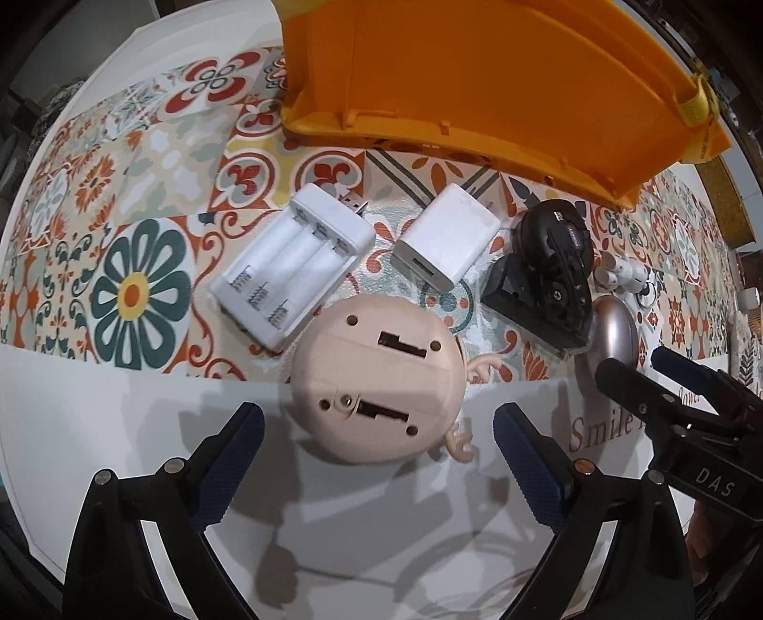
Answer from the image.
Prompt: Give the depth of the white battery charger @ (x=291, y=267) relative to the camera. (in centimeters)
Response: 13.6 cm

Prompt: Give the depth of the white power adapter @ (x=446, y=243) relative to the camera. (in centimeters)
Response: 13.0 cm

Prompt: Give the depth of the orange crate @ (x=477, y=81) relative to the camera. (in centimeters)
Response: 10.7 cm

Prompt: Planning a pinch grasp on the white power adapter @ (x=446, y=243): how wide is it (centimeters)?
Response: 3.4 cm

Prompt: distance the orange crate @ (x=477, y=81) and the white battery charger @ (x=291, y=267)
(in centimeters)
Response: 13.9 cm

